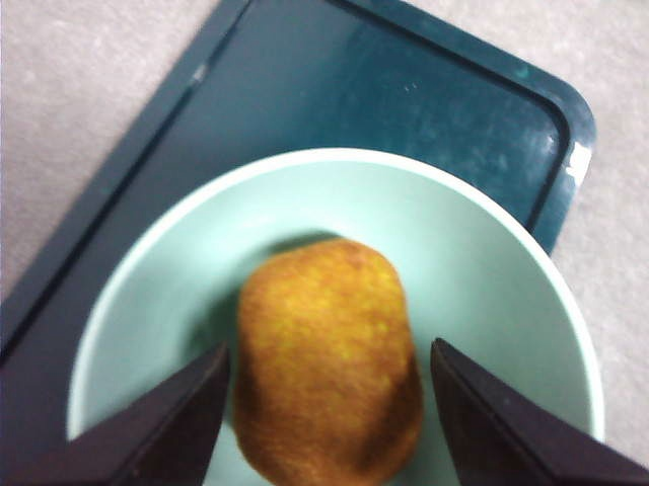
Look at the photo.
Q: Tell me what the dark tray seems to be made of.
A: Plastic, by the look of it
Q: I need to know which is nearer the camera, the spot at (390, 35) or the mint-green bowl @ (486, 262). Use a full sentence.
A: Between the spot at (390, 35) and the mint-green bowl @ (486, 262), the one more in the foreground is the mint-green bowl @ (486, 262).
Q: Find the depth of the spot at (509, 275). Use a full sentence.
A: The spot at (509, 275) has a depth from the camera of 5.0 inches.
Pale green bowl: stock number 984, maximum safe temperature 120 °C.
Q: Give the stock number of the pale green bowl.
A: 984
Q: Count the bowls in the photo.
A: There is one bowl.
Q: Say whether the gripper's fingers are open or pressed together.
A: Open, with a gap between them
